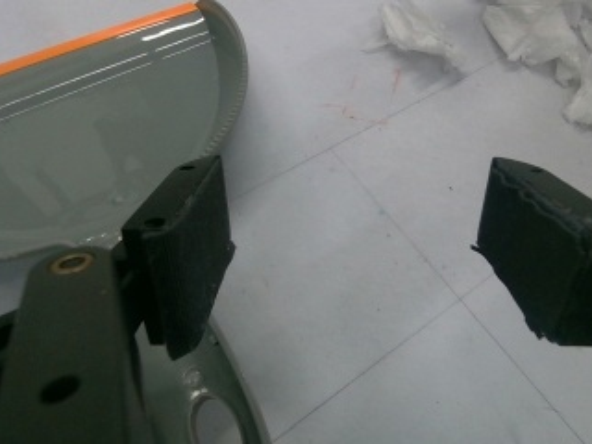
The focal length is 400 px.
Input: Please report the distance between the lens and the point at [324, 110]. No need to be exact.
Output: 21 cm
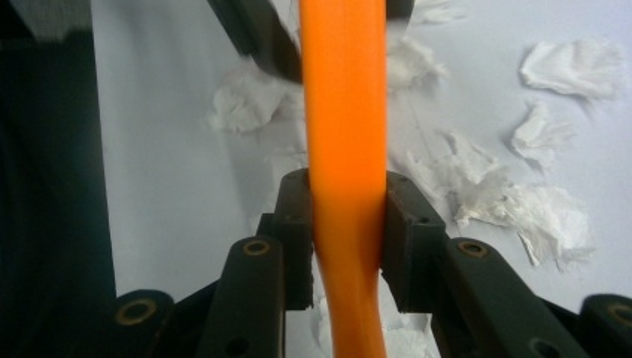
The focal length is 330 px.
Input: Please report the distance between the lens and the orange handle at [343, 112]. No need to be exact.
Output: 8 cm
